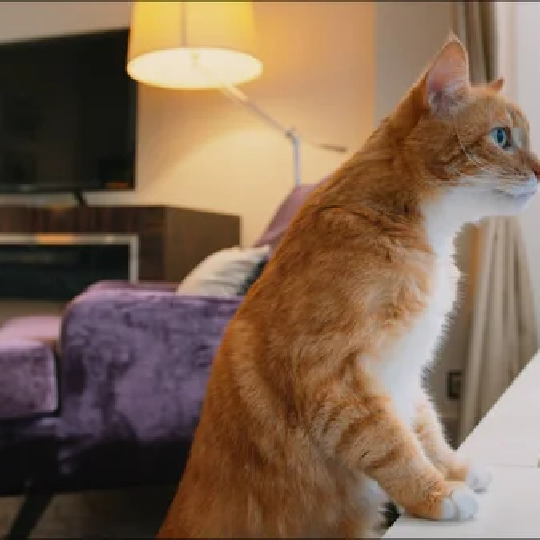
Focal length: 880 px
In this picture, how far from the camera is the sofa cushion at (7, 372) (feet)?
Roughly 9 ft.

